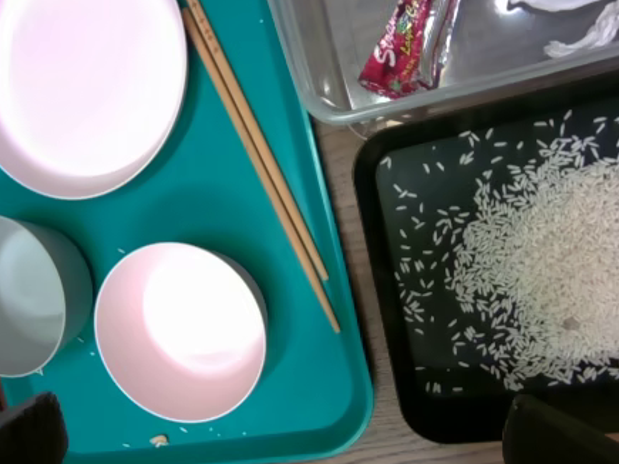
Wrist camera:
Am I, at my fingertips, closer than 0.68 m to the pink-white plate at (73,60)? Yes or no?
yes
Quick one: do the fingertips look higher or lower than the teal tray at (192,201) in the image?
lower
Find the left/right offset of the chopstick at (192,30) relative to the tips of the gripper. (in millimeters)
left 61 mm
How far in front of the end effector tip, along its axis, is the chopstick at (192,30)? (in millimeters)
about 264 mm
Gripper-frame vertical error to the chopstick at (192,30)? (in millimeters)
up 77 mm
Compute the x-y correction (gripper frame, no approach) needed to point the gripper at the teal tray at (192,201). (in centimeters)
left 6.5 cm, down 3.4 cm
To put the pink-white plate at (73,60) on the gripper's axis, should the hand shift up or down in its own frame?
up
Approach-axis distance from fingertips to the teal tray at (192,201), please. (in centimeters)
about 24.0 cm
